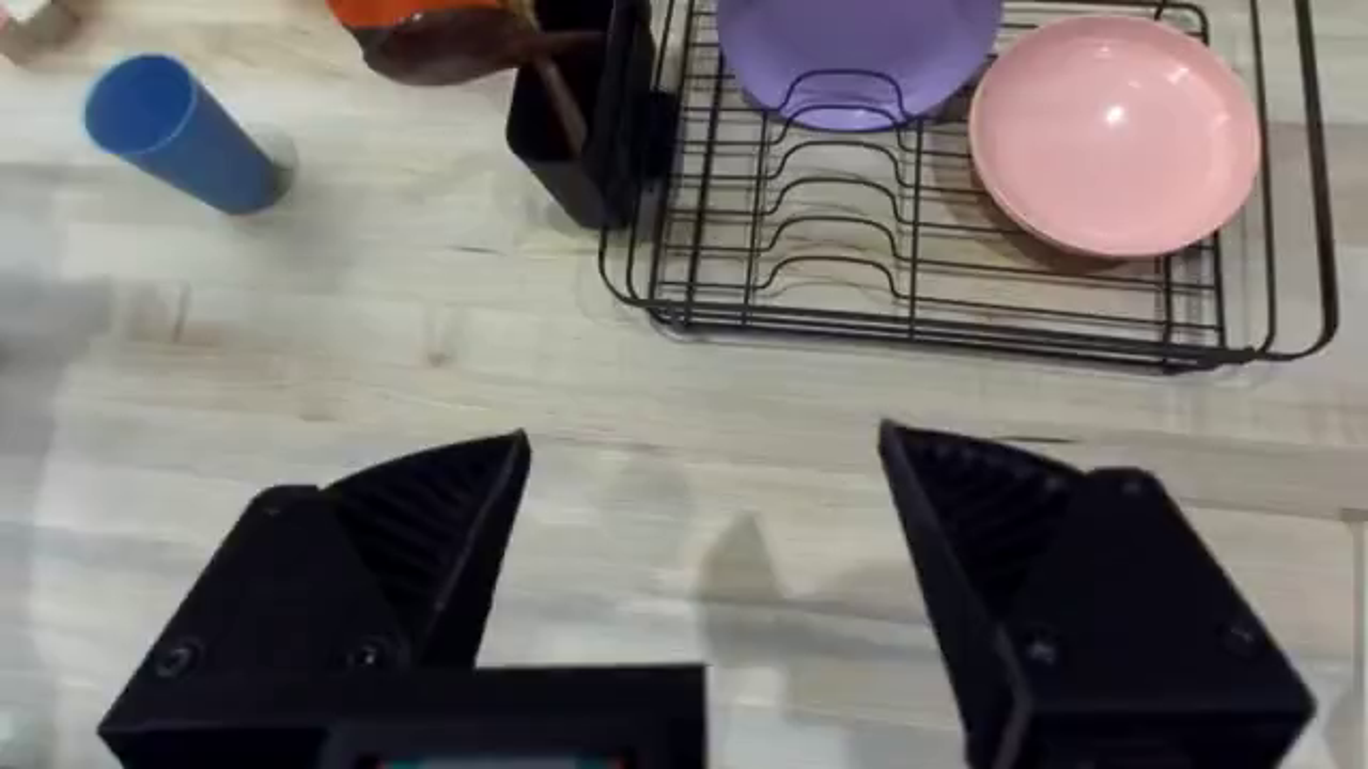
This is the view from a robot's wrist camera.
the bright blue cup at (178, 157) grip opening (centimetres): 6.5
